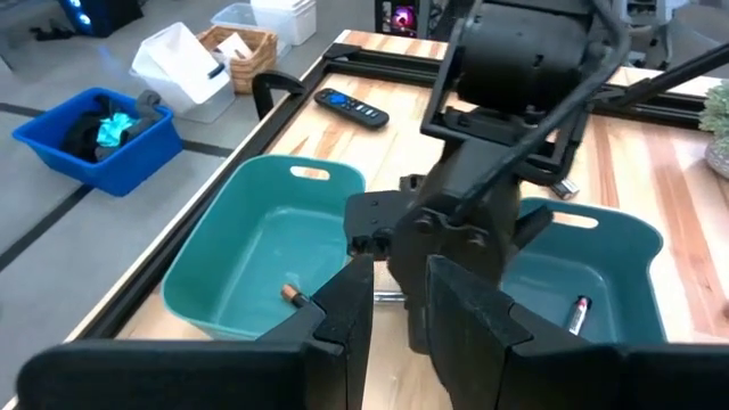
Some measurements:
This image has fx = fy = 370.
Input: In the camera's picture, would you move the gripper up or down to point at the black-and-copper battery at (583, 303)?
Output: Down.
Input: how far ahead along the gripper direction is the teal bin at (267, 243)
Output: ~30.0 centimetres.
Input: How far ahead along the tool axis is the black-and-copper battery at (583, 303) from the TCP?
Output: ~22.0 centimetres.
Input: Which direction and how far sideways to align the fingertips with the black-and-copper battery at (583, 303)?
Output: Right: 20.7 centimetres.
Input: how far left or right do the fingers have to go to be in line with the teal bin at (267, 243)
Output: Left: 13.1 centimetres.
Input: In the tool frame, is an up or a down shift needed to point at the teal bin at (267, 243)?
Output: Down.
